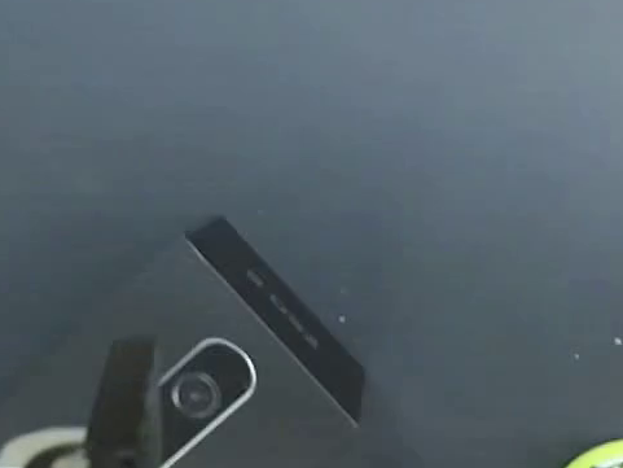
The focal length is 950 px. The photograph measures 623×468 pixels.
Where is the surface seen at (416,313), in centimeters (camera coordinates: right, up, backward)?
(4.7, -3.6, -43.6)

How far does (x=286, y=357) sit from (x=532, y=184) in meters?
0.139

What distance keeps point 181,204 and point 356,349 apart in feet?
0.346

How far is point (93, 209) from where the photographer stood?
44.3 cm

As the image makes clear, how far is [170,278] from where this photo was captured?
0.365m

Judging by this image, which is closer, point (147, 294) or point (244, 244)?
point (147, 294)

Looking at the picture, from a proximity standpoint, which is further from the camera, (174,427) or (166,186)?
(166,186)

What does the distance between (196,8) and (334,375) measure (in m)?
0.174

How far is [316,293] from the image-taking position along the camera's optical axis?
0.439 m

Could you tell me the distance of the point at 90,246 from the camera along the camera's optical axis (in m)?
0.446

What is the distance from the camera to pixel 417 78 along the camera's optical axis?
42.1 centimetres

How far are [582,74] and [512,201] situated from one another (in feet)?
0.198

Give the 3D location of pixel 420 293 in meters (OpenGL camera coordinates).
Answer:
(0.049, -0.027, -0.435)

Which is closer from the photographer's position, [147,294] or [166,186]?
[147,294]

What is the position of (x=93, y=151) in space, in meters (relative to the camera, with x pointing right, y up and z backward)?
(-0.102, 0.039, -0.439)

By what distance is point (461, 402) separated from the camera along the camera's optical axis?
440 millimetres

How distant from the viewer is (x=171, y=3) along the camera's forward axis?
42.7 cm

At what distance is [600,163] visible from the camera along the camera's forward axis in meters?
0.420

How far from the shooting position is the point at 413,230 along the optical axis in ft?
1.414

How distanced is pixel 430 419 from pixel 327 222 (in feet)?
0.339

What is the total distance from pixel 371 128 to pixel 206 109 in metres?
0.075
